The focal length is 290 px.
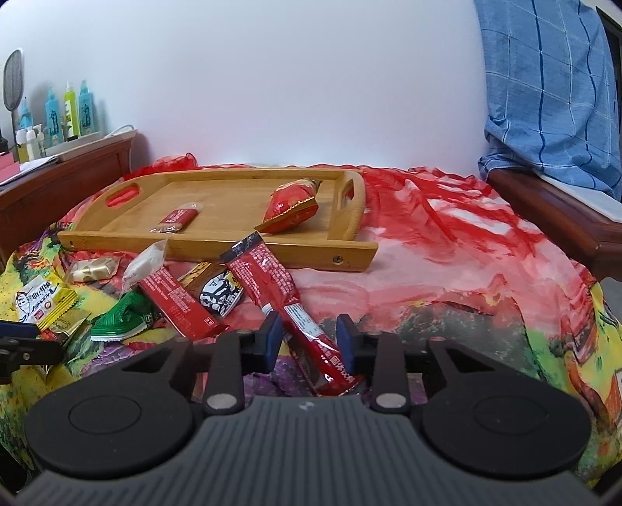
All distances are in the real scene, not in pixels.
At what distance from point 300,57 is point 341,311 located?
63.0 cm

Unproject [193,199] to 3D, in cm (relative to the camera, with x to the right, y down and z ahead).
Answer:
(-16.3, -6.9, 38.9)

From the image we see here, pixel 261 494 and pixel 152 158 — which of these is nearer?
pixel 261 494

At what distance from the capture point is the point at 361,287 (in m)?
0.223

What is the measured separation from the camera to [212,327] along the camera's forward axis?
177 mm

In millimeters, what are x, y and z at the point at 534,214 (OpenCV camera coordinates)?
(392, -57, 386)

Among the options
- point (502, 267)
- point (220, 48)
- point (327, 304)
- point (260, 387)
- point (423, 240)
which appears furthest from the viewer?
point (220, 48)

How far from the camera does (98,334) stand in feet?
0.548

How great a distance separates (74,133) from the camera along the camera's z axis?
569 mm

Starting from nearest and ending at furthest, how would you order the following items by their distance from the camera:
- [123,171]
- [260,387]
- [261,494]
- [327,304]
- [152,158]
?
[261,494] < [260,387] < [327,304] < [123,171] < [152,158]

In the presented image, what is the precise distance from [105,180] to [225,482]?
2.517 ft

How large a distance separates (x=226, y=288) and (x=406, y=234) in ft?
0.644

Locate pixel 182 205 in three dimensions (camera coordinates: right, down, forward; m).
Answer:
(-0.162, -0.054, 0.349)

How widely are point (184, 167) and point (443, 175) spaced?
662 millimetres

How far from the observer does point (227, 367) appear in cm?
7.0

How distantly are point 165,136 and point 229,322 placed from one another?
726 millimetres

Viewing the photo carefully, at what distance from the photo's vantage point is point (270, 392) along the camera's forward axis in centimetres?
14.6

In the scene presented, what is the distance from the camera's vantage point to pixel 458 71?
0.540 m

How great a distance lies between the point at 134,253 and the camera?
25.7 centimetres

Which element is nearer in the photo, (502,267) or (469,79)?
(502,267)

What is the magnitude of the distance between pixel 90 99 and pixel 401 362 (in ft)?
3.234

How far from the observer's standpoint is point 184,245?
0.246 m

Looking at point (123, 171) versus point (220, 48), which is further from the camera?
point (123, 171)
